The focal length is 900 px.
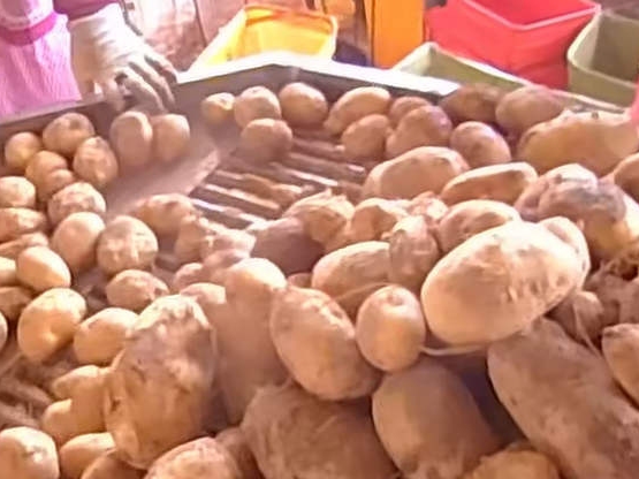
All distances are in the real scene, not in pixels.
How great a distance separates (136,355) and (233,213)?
425 mm

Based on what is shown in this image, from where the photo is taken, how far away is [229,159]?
1129 millimetres

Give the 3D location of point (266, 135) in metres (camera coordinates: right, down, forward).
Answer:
(-0.063, -0.124, 1.072)

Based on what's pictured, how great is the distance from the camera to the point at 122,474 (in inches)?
25.09

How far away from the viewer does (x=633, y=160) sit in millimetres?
620

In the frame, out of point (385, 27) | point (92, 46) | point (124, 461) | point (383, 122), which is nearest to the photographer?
point (124, 461)

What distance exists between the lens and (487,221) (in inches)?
22.86

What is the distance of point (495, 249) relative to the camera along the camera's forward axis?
0.526 m

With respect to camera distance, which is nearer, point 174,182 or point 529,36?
point 174,182

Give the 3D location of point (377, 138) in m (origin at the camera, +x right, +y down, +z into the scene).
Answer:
(0.066, -0.116, 1.046)

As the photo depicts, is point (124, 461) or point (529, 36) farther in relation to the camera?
point (529, 36)

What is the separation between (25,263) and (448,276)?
0.569 metres

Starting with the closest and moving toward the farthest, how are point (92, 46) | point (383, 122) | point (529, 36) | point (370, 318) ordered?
1. point (370, 318)
2. point (383, 122)
3. point (92, 46)
4. point (529, 36)

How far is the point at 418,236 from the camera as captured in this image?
1.968ft

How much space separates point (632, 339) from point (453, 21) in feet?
3.988

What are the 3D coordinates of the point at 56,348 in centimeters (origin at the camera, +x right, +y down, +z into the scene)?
(-25.9, 10.7, 88.3)

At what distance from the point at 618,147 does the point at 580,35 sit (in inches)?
26.76

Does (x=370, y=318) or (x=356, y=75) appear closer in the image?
(x=370, y=318)

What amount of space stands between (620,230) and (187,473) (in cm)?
31.5

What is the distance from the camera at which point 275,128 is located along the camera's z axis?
1.065 metres

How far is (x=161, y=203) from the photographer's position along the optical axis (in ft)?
3.316

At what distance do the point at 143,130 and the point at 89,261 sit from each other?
0.207m

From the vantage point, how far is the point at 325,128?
43.83 inches
